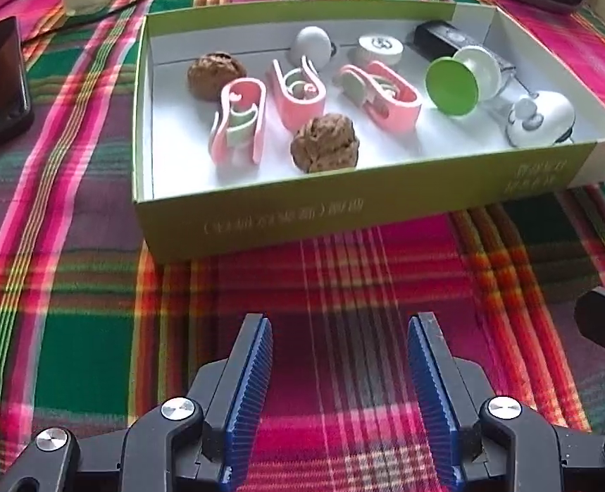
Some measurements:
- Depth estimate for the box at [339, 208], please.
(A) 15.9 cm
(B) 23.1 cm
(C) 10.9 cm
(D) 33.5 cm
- (A) 15.9 cm
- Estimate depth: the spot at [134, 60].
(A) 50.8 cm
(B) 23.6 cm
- (B) 23.6 cm
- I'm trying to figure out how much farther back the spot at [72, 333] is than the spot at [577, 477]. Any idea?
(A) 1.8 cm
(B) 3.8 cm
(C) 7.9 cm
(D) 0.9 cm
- (C) 7.9 cm
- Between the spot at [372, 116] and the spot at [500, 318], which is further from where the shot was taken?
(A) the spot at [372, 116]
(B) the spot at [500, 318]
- (A) the spot at [372, 116]
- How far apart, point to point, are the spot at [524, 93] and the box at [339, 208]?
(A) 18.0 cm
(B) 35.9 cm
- (A) 18.0 cm
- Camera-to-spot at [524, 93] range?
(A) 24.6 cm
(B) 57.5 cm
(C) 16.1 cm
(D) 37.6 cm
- (A) 24.6 cm
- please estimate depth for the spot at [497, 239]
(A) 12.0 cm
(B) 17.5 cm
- (B) 17.5 cm
